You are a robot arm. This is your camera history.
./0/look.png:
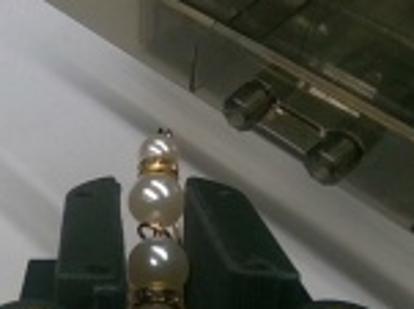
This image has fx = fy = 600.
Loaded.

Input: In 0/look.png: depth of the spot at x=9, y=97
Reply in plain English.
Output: The image puts the spot at x=9, y=97 at a depth of 10.5 inches.
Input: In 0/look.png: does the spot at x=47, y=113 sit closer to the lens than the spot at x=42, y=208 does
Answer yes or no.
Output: no
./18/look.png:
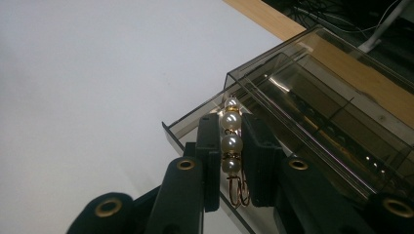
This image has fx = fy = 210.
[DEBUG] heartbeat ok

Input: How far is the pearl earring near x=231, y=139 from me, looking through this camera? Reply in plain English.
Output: The estimated depth of the pearl earring near x=231, y=139 from the camera is 3.6 inches.
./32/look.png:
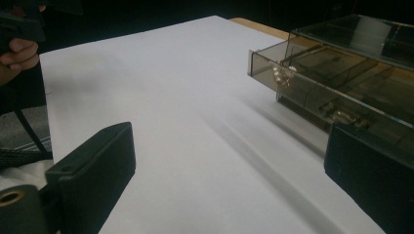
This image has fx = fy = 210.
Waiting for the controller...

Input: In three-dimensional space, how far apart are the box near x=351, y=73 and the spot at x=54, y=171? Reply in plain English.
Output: The direct distance between the box near x=351, y=73 and the spot at x=54, y=171 works out to 10.1 inches.
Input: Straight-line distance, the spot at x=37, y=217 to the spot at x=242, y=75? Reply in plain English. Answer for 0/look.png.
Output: The spot at x=37, y=217 and the spot at x=242, y=75 sit about 4.2 inches from each other.
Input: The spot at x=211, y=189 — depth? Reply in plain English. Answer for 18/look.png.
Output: From the lens, the spot at x=211, y=189 is about 2.9 inches away.
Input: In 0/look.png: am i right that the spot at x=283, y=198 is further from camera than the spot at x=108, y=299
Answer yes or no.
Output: yes
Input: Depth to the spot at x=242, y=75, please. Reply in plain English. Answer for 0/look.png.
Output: In camera coordinates, the spot at x=242, y=75 has a depth of 6.4 inches.
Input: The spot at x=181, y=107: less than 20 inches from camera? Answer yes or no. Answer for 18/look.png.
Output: yes
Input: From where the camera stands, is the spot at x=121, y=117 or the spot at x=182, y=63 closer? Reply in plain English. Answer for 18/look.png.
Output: Of the spot at x=121, y=117 and the spot at x=182, y=63, the lower depth value goes to the spot at x=121, y=117.
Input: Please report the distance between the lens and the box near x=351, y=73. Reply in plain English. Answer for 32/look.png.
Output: The range from the camera to the box near x=351, y=73 is 8.6 inches.
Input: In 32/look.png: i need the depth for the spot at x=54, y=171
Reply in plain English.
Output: The spot at x=54, y=171 lies at roughly 2.2 inches from the camera.
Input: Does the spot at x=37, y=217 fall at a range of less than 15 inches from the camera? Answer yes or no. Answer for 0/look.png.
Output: yes
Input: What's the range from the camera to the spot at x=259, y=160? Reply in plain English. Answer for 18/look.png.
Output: The spot at x=259, y=160 lies at roughly 2.9 inches from the camera.
